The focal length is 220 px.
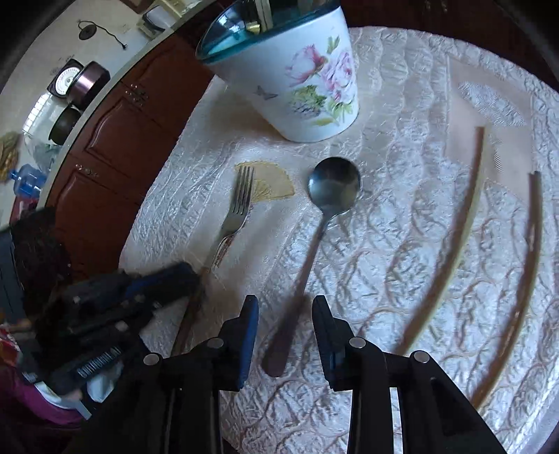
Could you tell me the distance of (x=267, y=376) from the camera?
0.13 meters

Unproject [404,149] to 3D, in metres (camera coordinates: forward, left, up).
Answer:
(0.135, -0.095, 0.077)

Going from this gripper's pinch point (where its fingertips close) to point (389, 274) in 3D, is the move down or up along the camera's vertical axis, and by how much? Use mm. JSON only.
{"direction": "up", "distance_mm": 20}

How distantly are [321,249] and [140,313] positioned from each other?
131 millimetres

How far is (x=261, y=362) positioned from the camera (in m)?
0.14

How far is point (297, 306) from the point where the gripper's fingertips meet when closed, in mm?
13

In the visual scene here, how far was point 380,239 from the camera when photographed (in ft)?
0.42

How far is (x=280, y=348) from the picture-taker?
0.13m

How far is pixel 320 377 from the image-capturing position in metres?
0.12

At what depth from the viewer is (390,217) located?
0.419ft

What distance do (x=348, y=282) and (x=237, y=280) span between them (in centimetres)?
8.4

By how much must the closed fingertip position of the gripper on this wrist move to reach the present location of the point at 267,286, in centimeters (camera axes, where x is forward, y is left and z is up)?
(2.3, 1.1, 0.9)

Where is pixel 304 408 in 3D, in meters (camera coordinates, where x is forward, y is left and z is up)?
(0.112, -0.015, -0.105)

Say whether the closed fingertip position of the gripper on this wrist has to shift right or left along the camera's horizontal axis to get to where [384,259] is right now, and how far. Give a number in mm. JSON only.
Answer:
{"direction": "right", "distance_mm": 63}

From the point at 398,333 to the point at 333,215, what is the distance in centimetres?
8.9

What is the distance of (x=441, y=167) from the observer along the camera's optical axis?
0.386 ft

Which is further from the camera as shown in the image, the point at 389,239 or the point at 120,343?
the point at 389,239

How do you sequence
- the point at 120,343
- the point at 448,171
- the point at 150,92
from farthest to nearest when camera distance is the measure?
the point at 150,92, the point at 448,171, the point at 120,343

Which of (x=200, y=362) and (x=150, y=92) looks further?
(x=150, y=92)

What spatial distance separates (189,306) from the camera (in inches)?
7.02

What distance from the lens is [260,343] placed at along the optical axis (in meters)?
0.14

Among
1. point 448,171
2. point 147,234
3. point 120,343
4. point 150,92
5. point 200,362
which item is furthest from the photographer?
point 150,92

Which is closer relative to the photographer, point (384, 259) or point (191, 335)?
point (384, 259)

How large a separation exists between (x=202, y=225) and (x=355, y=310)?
0.16m

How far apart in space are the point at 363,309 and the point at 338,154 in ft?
0.40

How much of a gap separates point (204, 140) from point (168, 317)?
0.23 metres

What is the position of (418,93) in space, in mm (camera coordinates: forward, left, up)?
(133, -131, 148)
